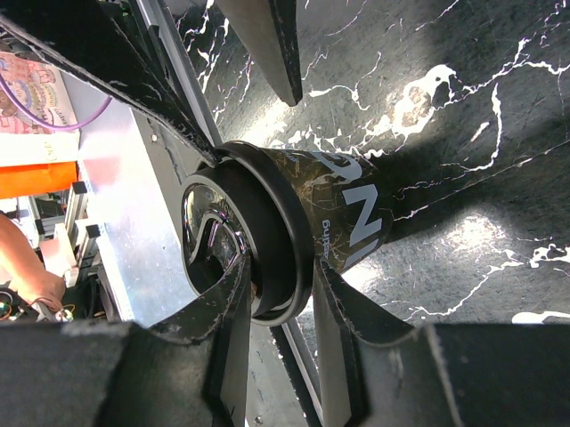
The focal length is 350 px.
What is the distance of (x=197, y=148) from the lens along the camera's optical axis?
134 millimetres

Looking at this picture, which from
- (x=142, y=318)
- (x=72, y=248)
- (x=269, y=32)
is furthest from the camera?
(x=72, y=248)

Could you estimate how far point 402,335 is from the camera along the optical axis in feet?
0.222

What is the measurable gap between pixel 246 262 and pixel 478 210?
123mm

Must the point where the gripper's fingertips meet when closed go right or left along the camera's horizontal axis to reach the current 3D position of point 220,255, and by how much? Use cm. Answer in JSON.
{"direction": "left", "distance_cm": 3.1}

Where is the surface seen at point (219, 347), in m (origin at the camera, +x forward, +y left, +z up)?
(0.066, 0.013, -0.025)

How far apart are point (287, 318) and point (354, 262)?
50 mm

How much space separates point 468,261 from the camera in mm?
185

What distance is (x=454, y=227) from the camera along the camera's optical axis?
0.613 feet

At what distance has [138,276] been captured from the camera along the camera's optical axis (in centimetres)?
61.2

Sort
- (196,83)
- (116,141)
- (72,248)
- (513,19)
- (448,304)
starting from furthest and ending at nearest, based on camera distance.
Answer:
1. (72,248)
2. (116,141)
3. (196,83)
4. (448,304)
5. (513,19)

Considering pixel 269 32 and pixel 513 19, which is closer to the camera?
pixel 269 32

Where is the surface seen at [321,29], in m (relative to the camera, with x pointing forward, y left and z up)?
(0.225, -0.022, 0.122)

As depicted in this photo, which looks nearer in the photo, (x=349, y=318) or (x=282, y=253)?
(x=349, y=318)

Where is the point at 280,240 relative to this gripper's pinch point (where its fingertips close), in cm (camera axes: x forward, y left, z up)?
(-1.0, 0.1, 1.0)

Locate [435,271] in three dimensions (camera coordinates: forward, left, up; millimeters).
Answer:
(200, -85, -31)

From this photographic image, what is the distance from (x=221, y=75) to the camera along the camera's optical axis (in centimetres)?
31.6

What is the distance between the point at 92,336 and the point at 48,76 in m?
0.877

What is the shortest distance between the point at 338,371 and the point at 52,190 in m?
0.952

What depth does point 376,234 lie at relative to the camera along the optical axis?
0.623 ft

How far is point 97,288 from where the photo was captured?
100.5 cm

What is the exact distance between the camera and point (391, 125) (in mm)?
202

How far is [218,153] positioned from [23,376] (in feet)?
0.428

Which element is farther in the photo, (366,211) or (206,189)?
(366,211)

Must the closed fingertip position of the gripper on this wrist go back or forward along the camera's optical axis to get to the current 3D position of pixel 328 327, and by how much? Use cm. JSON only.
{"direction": "back", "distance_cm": 6.5}

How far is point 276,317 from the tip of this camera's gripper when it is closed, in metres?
0.028

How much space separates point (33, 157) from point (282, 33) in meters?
0.804
